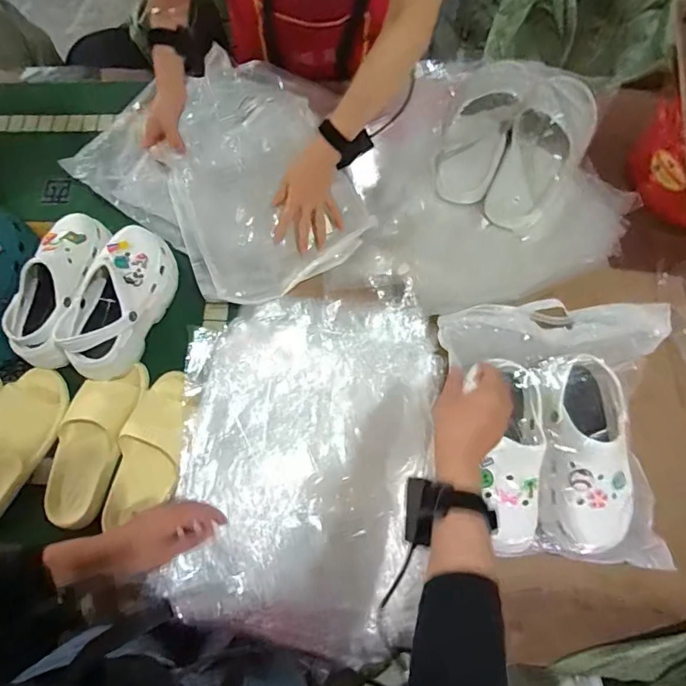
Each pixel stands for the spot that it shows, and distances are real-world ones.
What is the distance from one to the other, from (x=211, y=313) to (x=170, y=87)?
1.236ft

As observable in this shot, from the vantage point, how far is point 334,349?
2.161 ft

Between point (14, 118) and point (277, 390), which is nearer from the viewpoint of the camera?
point (277, 390)

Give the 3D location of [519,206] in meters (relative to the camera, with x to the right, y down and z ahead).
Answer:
(0.268, -0.207, 0.727)

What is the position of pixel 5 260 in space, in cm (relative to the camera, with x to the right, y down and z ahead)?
(-52.1, -12.7, 66.8)

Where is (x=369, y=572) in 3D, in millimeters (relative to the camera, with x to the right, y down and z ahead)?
(32, 286, 550)

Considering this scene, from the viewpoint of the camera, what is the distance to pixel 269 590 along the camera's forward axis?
1.838 ft

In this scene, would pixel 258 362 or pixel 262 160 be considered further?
pixel 262 160

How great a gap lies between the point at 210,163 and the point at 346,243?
0.932 ft

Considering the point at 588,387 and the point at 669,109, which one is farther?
the point at 669,109

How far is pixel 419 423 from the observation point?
24.19 inches

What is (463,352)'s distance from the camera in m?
0.65

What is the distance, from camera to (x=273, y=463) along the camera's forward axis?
2.025 ft

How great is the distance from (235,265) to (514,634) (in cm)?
66.1

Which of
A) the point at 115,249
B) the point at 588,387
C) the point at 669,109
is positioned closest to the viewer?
the point at 588,387

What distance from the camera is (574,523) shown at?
57.2 centimetres

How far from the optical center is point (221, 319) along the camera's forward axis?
0.72 meters

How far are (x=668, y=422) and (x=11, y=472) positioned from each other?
940 millimetres

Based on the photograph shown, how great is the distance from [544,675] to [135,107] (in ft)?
3.68

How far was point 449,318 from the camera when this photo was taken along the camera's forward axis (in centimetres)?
66.7

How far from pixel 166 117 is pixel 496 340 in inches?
25.53

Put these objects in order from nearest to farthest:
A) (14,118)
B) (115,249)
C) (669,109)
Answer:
1. (115,249)
2. (669,109)
3. (14,118)

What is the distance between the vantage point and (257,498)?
598 mm
